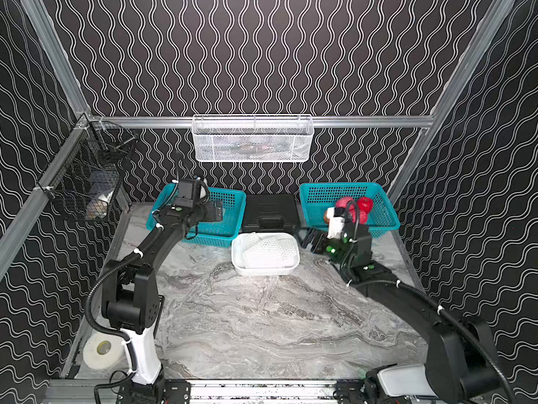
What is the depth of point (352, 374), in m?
0.80
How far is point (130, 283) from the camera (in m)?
0.55
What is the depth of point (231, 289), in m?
0.97
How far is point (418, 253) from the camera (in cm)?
104.4
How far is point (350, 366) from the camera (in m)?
0.81
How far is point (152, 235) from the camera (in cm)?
59.4
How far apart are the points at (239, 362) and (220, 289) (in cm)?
25.1
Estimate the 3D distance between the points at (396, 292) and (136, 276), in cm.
51.4
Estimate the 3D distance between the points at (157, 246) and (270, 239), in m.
0.47
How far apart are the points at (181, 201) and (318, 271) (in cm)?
57.6
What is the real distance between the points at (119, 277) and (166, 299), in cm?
43.1
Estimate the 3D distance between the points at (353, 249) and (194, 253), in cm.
61.9
